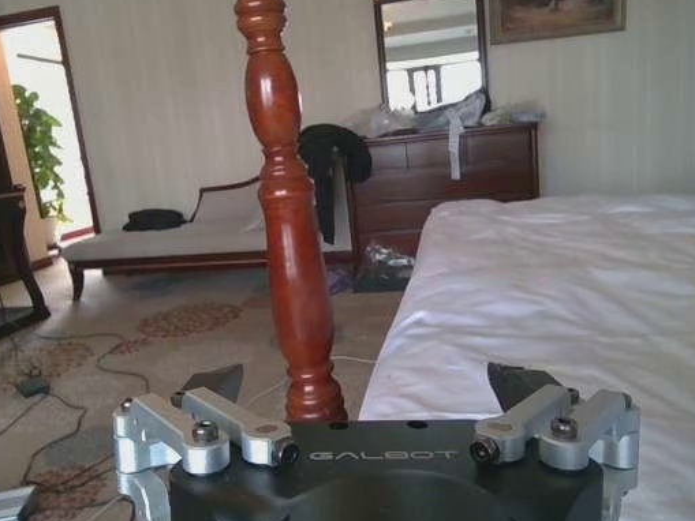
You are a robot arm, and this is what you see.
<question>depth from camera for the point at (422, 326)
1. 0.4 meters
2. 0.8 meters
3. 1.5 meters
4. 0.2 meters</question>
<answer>2.</answer>
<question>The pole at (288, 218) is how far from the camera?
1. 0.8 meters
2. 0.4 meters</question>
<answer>1.</answer>
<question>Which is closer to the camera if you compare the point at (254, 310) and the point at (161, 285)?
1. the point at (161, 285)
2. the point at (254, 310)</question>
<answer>2.</answer>
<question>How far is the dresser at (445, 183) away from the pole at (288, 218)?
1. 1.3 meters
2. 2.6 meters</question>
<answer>2.</answer>
